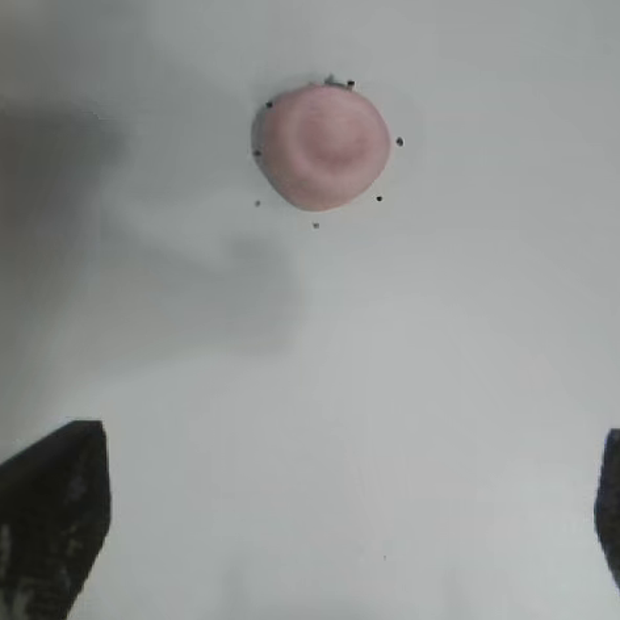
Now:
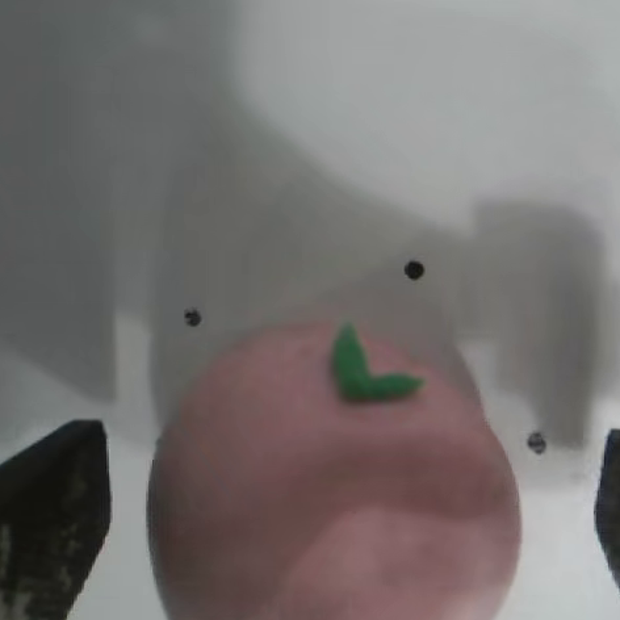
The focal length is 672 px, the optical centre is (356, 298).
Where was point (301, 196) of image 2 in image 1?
[307, 61]
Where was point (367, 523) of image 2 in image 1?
[334, 115]
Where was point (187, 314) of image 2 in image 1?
[265, 103]
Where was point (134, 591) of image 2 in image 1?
[243, 210]
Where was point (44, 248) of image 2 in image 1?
[213, 83]
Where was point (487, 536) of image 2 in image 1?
[374, 132]
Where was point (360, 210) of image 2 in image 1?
[328, 65]
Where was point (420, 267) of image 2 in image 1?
[351, 83]
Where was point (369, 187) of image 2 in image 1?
[331, 58]
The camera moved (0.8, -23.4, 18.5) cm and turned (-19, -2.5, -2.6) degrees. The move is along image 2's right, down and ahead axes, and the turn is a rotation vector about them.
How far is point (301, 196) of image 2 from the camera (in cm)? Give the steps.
Match in image 1: (307, 61)
Lens distortion: small
Without the rotation = (307, 61) rotated by (19, 2.5, 2.6) degrees = (348, -236)
Shift in y = -236 - 196 = -432 px
Pixels from centre = -236 - 298 = -534 px
Depth = (focal length × move down - pixels from centre × move ahead) / shift = (672 × (-23.4) - (-534) × 18.5) / (-432) = (-15724.8 - (-9879)) / (-432) = -5845.8 / (-432) = 13.5 cm
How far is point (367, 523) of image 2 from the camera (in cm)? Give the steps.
Match in image 1: (334, 115)
Lens distortion: small
Without the rotation = (334, 115) rotated by (19, 2.5, 2.6) degrees = (378, -159)
Shift in y = -159 - 523 = -682 px
Pixels from centre = -159 - 298 = -457 px
Depth = (focal length × move down - pixels from centre × move ahead) / shift = (672 × (-23.4) - (-457) × 18.5) / (-682) = (-15724.8 - (-8454.5)) / (-682) = -7270.3 / (-682) = 10.7 cm
